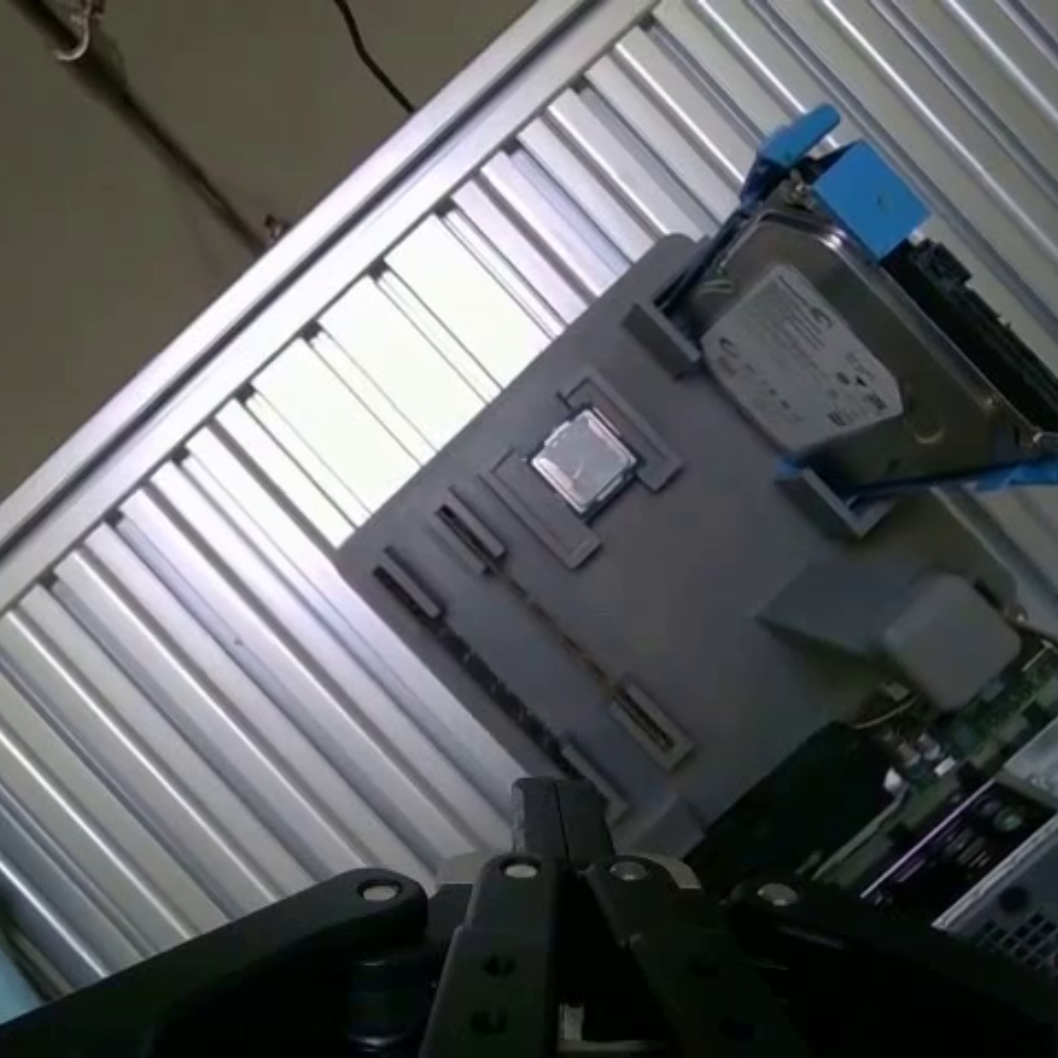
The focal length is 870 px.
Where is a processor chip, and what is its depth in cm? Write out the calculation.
Pixel: (585, 461)
Edge pixels: (554, 430), (616, 493)
Size in the image = sqrt((616 - 554)^2 + (493 - 430)^2) = 88 px
Actual size: about 3.6 cm
Distance = focal length * actual size / size in the image = 870 * 3.6 / 88 = 35.6 cm
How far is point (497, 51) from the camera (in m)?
0.374
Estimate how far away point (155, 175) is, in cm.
115.2
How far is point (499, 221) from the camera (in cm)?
37.6
